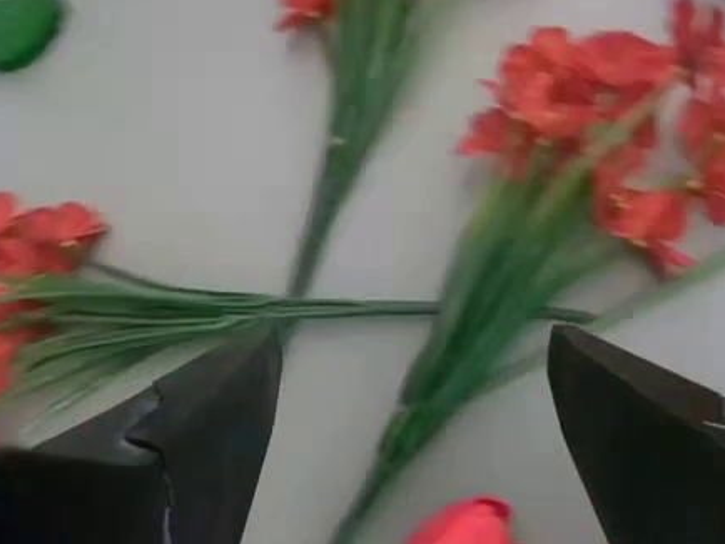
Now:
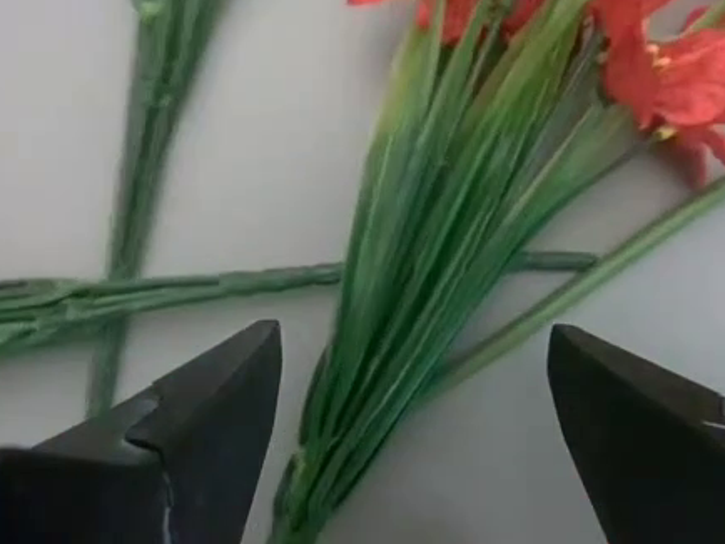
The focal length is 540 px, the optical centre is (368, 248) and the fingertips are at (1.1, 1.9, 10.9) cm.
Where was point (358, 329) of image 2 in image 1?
[444, 334]
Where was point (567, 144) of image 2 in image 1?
[577, 243]
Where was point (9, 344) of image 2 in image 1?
[231, 326]
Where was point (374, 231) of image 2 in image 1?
[456, 283]
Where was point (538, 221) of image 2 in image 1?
[556, 288]
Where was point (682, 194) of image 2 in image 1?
[653, 281]
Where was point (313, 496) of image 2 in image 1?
[404, 437]
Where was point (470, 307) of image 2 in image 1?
[512, 333]
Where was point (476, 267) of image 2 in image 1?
[517, 310]
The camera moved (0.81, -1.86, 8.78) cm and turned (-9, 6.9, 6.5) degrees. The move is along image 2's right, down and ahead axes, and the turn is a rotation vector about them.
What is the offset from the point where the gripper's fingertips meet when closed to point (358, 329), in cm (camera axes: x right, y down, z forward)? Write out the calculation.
In image 1: (444, 334)
Lens distortion: small
Corrected for the turn = (444, 334) rotated by (9, -6.9, -6.5) degrees = (382, 243)
Shift in y = 243 - 329 = -86 px
Pixels from centre = 243 - 248 = -5 px
Depth = (focal length · move down - pixels from centre · move ahead) / shift = (540 · (-1.86) - (-5) · 8.78) / (-86) = (-1004.4 - (-43.9)) / (-86) = -960.5 / (-86) = 11.2 cm
Right of the camera = (x - centre x) · depth / focal length = (358 - 368) · 11.2 / 540 = -0.2 cm
Down from the camera = (y - centre y) · depth / focal length = (329 - 248) · 11.2 / 540 = 1.7 cm
Offset = (right, down, depth) - fingertips = (-0.2, 1.7, 11.2) - (1.1, 1.9, 10.9) = (-1.3, -0.2, 0.3) cm
Between the fingers? yes
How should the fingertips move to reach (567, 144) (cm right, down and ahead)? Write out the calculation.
In image 1: (577, 243)
Lens distortion: small
Corrected for the turn = (577, 243) rotated by (9, -6.9, -6.5) degrees = (501, 140)
Shift in x = 501 - 567 = -66 px
Pixels from centre = 501 - 368 = 133 px
Depth = (focal length · move right - pixels from centre · move ahead) / shift = (540 · 0.81 - 133 · 8.78) / (-66) = (437.4 - 1167.74) / (-66) = -730.34 / (-66) = 11.1 cm
Right of the camera = (x - centre x) · depth / focal length = (567 - 368) · 11.1 / 540 = 4.1 cm
Down from the camera = (y - centre y) · depth / focal length = (144 - 248) · 11.1 / 540 = -2.1 cm
Offset = (right, down, depth) - fingertips = (4.1, -2.1, 11.1) - (1.1, 1.9, 10.9) = (3.0, -4.0, 0.2) cm
Between the fingers? no
